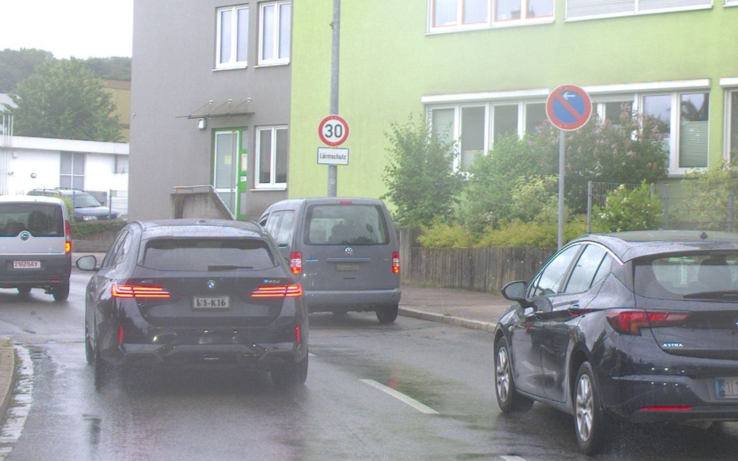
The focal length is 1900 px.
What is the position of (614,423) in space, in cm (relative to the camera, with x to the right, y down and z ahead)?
(155, 122, 1197)

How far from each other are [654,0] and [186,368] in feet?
76.3

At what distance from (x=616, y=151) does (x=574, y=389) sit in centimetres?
2350

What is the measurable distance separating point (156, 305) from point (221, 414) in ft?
3.43

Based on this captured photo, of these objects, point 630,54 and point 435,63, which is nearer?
point 630,54

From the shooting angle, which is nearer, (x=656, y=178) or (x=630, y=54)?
(x=656, y=178)

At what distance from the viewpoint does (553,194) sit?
3389cm

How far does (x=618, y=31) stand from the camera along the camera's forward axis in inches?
1493

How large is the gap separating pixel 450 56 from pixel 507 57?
1696 mm

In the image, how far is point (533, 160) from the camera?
122 feet

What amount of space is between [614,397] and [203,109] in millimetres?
40959

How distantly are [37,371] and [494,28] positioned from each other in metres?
23.4

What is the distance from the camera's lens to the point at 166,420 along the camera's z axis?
51.4ft

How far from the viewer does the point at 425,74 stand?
4201cm

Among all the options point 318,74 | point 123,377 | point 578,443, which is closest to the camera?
point 578,443

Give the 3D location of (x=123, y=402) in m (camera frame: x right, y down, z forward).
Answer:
(-2.02, 1.40, 15.61)

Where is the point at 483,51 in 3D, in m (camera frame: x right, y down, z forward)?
(2.45, -3.81, 40.71)

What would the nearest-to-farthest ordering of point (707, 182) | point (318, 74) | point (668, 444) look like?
point (668, 444) → point (707, 182) → point (318, 74)

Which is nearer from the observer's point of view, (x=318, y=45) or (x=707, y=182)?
(x=707, y=182)

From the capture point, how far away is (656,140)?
35058mm

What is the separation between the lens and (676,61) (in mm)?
36880

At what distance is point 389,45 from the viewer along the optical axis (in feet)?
141

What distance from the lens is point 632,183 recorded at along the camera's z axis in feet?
116
